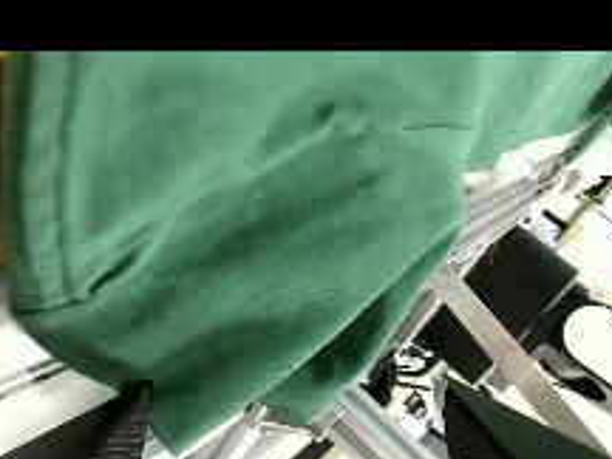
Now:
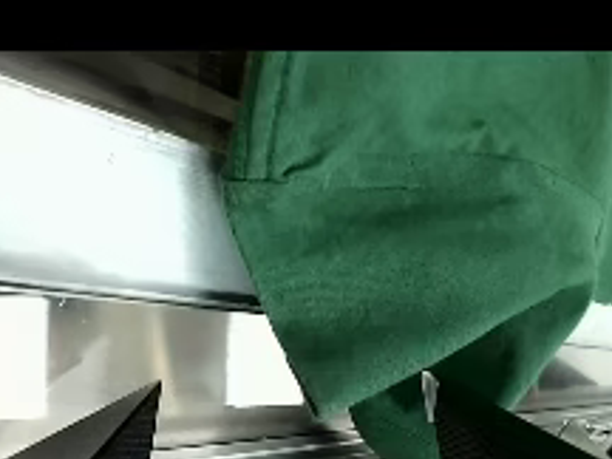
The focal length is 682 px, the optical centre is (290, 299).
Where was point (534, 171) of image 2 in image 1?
[394, 139]
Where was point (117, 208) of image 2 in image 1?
out of view
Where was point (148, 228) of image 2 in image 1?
out of view
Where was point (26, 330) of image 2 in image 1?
out of view
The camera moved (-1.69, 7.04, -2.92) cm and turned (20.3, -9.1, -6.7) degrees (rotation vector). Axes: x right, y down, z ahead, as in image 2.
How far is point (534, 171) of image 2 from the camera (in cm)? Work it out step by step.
Match in image 1: (394, 139)
Lens distortion: small
Corrected for the turn = (394, 139) rotated by (-20.3, 9.1, 6.7) degrees = (511, 403)
Disparity in y = 403 − 171 = 232 px
Pixels from centre = 403 − 299 = 104 px
Depth = (focal length × move down − pixels from centre × move ahead) ÷ disparity = (682 × 7.04 − 104 × (-2.92)) ÷ 232 = (4801.28 − (-303.68)) ÷ 232 = 5104.96 ÷ 232 = 22.0 cm
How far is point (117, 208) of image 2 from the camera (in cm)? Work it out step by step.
Match in image 1: out of view, so can't triangulate
Estimated depth ≈ 15.2 cm
